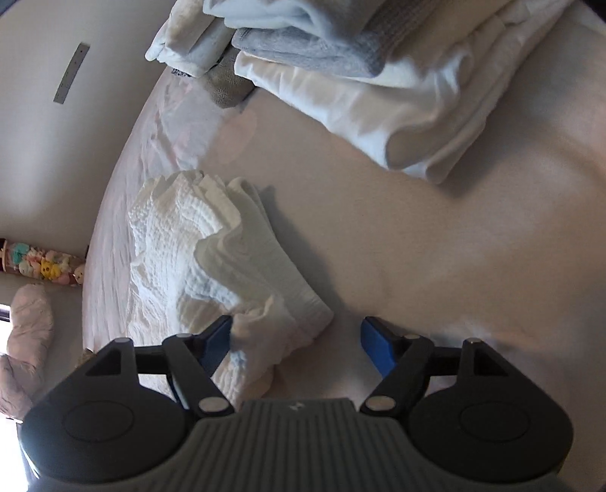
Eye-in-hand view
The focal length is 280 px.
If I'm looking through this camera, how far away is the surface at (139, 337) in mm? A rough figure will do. Roughly 347 millimetres.
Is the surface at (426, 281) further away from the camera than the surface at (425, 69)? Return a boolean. true
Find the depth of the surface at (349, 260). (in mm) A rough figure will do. 166 millimetres from the camera.
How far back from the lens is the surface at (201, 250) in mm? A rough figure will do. 155 millimetres from the camera.
